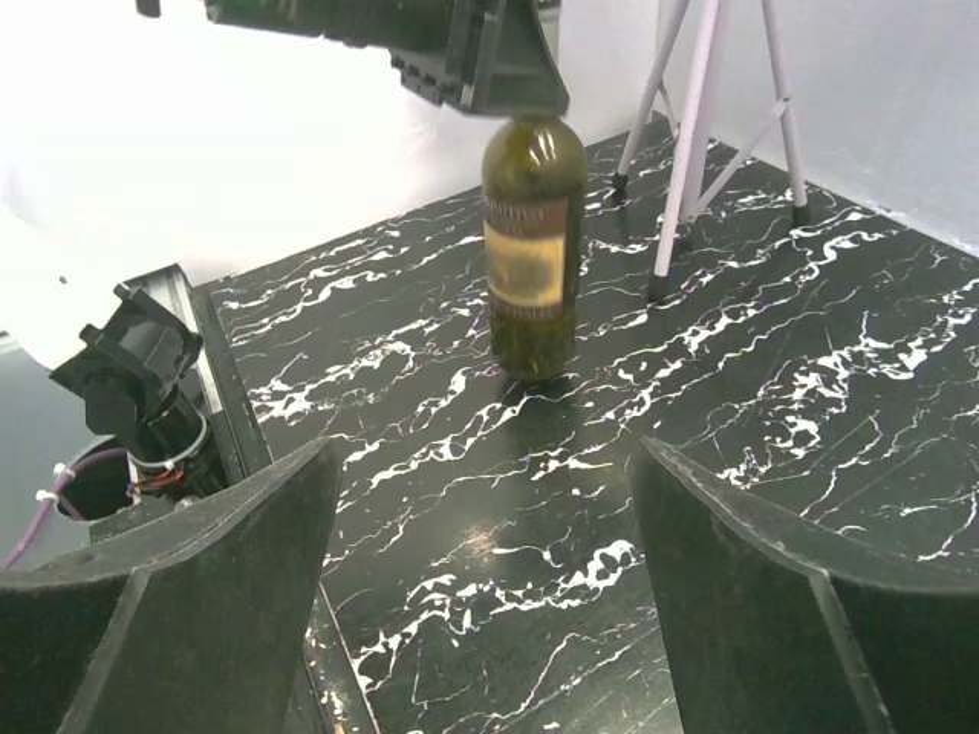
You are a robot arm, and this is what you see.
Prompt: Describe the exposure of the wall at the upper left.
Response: Very bright, overexposed

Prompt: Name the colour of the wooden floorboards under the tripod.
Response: Not wooden boards; it's black with white marbling.

Prompt: Is the wine bottle at (531, 268) inside 170 mm of the manipulator's finger tips?
Response: No

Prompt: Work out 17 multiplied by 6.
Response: 102

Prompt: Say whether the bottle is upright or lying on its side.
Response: The bottle is upright.

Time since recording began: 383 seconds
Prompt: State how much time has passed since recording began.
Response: 383 seconds

